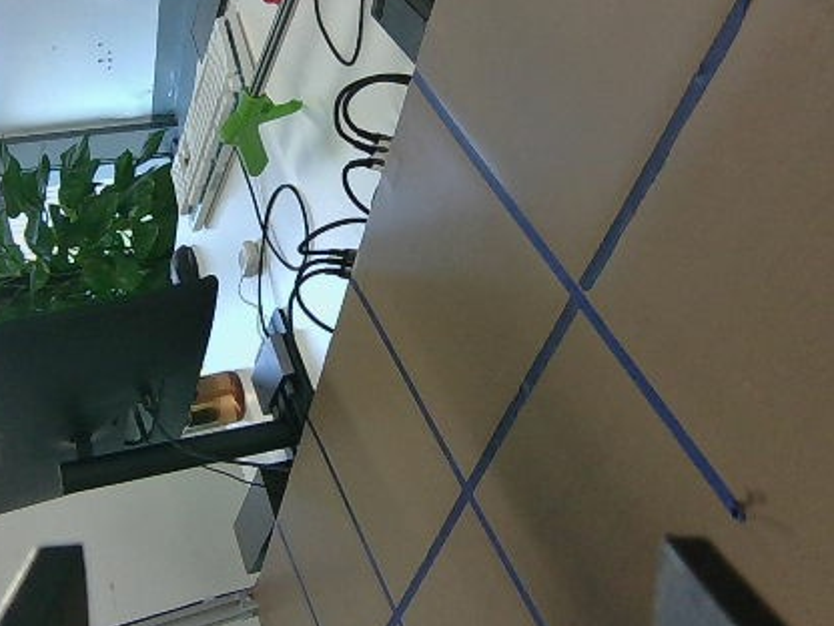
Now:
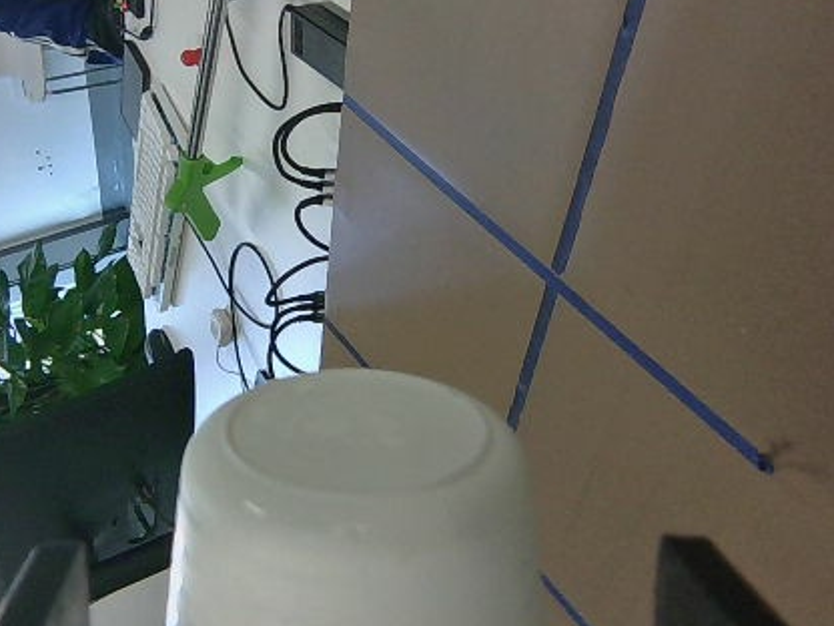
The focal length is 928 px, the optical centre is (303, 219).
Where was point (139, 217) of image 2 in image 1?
[190, 136]
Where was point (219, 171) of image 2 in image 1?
[277, 112]
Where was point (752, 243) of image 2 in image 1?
[774, 307]
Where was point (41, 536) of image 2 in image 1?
[44, 425]
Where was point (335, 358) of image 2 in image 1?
[354, 316]
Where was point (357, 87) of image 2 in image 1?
[429, 67]
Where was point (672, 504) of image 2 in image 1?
[643, 526]
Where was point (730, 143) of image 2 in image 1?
[775, 209]
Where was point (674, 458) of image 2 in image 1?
[655, 485]
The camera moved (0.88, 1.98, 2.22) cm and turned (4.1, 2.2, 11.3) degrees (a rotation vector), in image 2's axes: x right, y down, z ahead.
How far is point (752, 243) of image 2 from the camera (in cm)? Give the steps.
Same point in image 1: (774, 307)
Lens distortion: small
With the camera's turn undone = (774, 307) rotated by (-4.1, -2.2, -11.3) degrees = (747, 282)
Disparity in y = 282 - 243 = 39 px
Pixels from centre = 282 - 219 = 63 px
Depth = (focal length × move down - pixels from centre × move ahead) / disparity = (928 × 1.98 - 63 × 2.22) / 39 = (1837.44 - 139.86) / 39 = 1697.58 / 39 = 43.5 cm
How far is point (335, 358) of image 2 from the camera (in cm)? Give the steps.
Same point in image 1: (354, 316)
Lens distortion: small
With the camera's turn undone = (354, 316) rotated by (-4.1, -2.2, -11.3) degrees = (344, 375)
Disparity in y = 375 - 358 = 17 px
Pixels from centre = 375 - 219 = 156 px
Depth = (focal length × move down - pixels from centre × move ahead) / disparity = (928 × 1.98 - 156 × 2.22) / 17 = (1837.44 - 346.32) / 17 = 1491.12 / 17 = 87.7 cm
